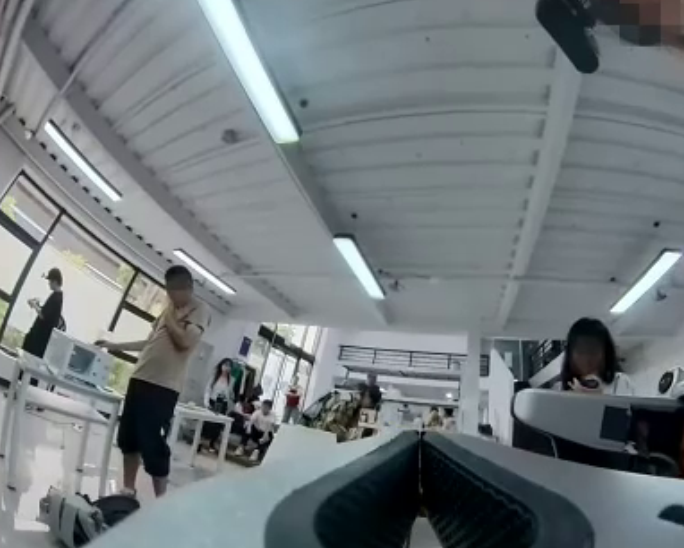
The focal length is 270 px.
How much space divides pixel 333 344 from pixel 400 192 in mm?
3468

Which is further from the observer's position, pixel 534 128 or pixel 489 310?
pixel 489 310

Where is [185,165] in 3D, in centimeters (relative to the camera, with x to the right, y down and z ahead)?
(-167.6, -113.2, 274.5)

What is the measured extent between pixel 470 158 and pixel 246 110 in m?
1.783

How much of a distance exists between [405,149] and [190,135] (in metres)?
1.964

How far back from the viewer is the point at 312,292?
4.685 m

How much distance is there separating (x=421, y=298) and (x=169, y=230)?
391.9 cm

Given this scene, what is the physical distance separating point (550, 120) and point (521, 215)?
99.6 centimetres

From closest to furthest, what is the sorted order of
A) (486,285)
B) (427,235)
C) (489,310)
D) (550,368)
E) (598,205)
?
(598,205)
(427,235)
(486,285)
(489,310)
(550,368)

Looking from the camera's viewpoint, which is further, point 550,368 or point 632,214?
point 550,368

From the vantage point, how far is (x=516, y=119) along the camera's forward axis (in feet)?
4.742

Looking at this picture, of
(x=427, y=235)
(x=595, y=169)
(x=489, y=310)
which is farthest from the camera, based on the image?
(x=489, y=310)

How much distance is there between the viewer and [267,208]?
9.997 ft

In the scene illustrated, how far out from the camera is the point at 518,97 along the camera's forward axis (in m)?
1.331

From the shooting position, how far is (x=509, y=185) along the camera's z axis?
1.887 metres

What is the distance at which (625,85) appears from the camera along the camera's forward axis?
2.940 feet

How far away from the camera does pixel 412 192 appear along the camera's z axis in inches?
90.56

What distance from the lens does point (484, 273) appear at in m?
2.932

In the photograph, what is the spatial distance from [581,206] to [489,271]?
1354 millimetres

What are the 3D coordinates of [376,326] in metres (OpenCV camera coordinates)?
(0.583, 0.913, 4.587)

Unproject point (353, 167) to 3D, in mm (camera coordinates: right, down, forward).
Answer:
(74, -903, 2260)

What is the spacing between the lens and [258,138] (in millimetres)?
2266

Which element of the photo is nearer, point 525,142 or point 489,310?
point 525,142
